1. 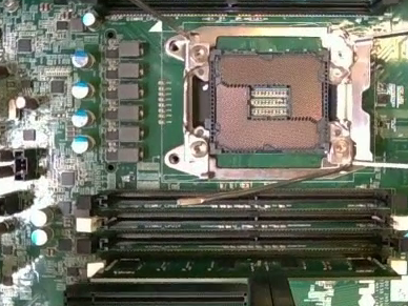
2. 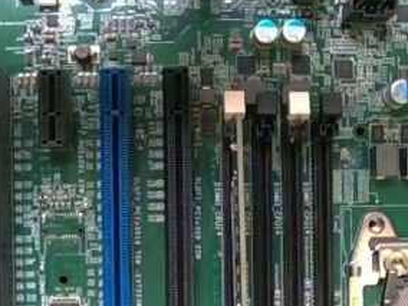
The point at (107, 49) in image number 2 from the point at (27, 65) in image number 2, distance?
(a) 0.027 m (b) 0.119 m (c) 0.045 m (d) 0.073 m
a
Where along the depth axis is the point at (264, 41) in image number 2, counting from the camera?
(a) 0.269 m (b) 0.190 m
b
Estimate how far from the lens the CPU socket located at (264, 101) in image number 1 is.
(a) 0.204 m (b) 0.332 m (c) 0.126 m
a
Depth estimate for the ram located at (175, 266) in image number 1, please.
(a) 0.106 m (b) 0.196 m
b
